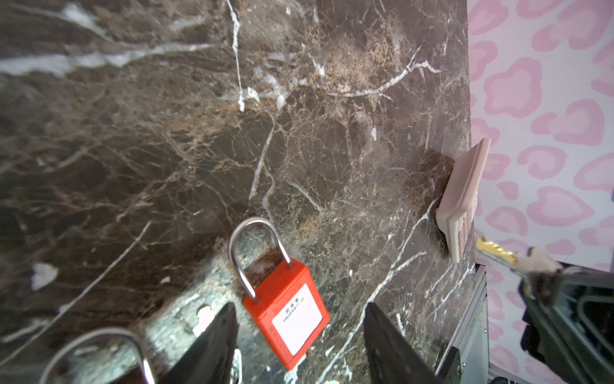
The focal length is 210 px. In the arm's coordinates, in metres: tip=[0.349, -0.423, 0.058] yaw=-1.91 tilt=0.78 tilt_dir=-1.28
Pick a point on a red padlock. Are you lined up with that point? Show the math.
Red padlock: pixel (286, 320)
Spot straight below the gripper: (254, 284)
Gap right in the picture ≈ 0.014 m
Gap up in the picture ≈ -0.019 m
Picture right, in the arm's axes = (cos(yaw), sin(yaw)) = (cos(-1.91), sin(-1.91)) = (-0.333, -0.943)
Picture up, in the arm's axes = (-sin(yaw), cos(yaw)) = (0.943, -0.333)
Move = gap right × picture right + gap up × picture up = 0.014 × (-0.333, -0.943) + (-0.019) × (0.943, -0.333) = (-0.023, -0.007) m
Goal = tip + move = (0.349, -0.423) + (-0.023, -0.007) = (0.326, -0.430) m
Length of the move = √((-0.023)² + (-0.007)²) = 0.024 m
Lined up (within 0.02 m)? 0.024 ≥ 0.02, so no
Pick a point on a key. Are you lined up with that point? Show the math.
Key: pixel (496, 250)
Spot straight below the gripper: (254, 284)
Gap right in the picture ≈ 0.082 m
Gap up in the picture ≈ 0.023 m
Picture right, in the arm's axes = (cos(yaw), sin(yaw)) = (cos(-1.91), sin(-1.91)) = (-0.333, -0.943)
Picture up, in the arm's axes = (-sin(yaw), cos(yaw)) = (0.943, -0.333)
Move = gap right × picture right + gap up × picture up = 0.082 × (-0.333, -0.943) + 0.023 × (0.943, -0.333) = (-0.006, -0.085) m
Goal = tip + move = (0.349, -0.423) + (-0.006, -0.085) = (0.343, -0.508) m
Length of the move = √((-0.006)² + (-0.085)²) = 0.085 m
Lined up (within 0.02 m)? 0.085 ≥ 0.02, so no
